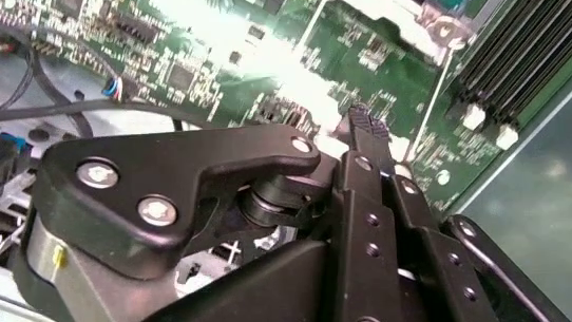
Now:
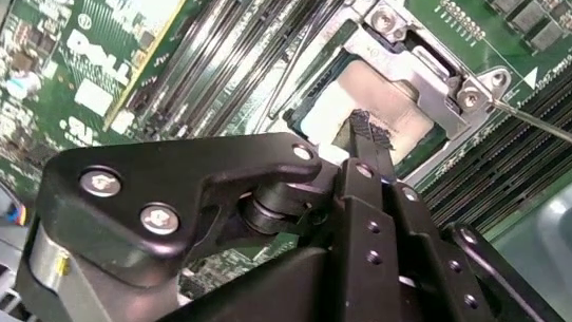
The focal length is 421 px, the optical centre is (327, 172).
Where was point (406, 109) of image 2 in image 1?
out of view
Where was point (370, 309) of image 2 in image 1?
on the gripper
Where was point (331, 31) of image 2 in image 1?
out of view
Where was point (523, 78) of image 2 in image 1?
out of view
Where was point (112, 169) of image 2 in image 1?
on the gripper
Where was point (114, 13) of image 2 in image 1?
out of view
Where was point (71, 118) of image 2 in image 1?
out of view
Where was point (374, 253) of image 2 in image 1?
on the gripper
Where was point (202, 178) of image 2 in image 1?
on the gripper
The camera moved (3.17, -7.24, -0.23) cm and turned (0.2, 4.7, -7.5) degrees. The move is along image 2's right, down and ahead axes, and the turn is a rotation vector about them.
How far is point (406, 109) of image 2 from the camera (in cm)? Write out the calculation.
Same point in image 1: out of view, so can't triangulate
Depth by eye: about 16.5 cm
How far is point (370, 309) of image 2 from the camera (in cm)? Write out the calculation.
Same point in image 1: it moves with the camera, so can't triangulate
Depth by eye: about 6.9 cm
